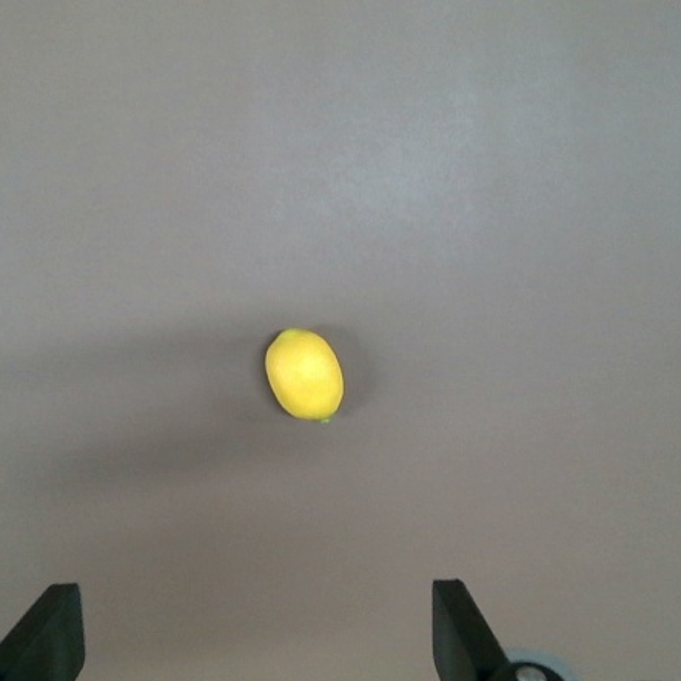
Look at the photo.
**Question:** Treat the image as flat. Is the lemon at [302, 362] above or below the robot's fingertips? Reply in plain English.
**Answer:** The lemon at [302, 362] appears above the robot's fingertips in the image.

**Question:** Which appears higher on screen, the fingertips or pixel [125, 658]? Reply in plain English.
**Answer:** In the photo, the fingertips appear higher than pixel [125, 658].

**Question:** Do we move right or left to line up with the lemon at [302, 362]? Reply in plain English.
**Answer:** From the hand's current position, the lemon at [302, 362] is to the right.

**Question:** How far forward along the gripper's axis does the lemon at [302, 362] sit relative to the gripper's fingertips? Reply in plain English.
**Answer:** Projected onto the approach axis, the distance from the fingertips to the lemon at [302, 362] comes to 13.9 in.

